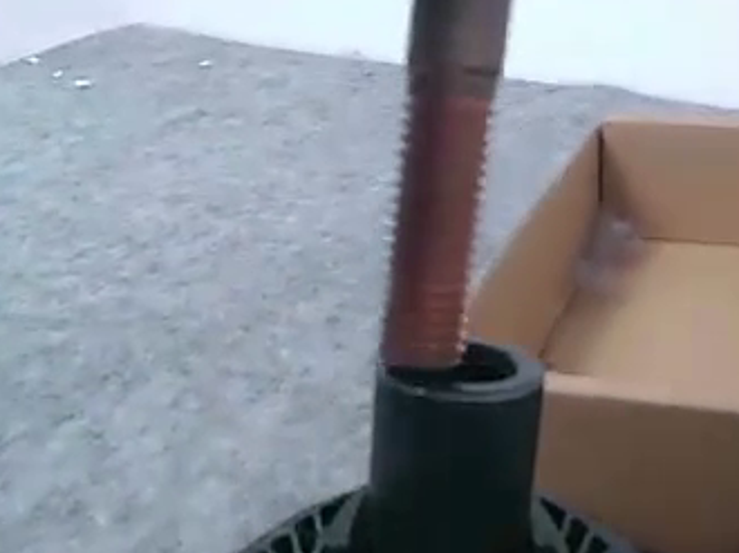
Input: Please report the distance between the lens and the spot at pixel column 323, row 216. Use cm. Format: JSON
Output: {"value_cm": 37.8}
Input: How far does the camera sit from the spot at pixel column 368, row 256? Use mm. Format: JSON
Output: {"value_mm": 346}
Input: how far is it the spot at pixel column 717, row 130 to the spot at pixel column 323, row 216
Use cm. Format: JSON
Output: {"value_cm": 14.3}
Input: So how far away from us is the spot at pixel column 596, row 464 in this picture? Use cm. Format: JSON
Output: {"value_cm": 20.6}
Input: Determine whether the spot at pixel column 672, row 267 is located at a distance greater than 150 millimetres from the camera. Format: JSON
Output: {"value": true}
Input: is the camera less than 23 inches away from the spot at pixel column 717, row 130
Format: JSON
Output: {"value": true}
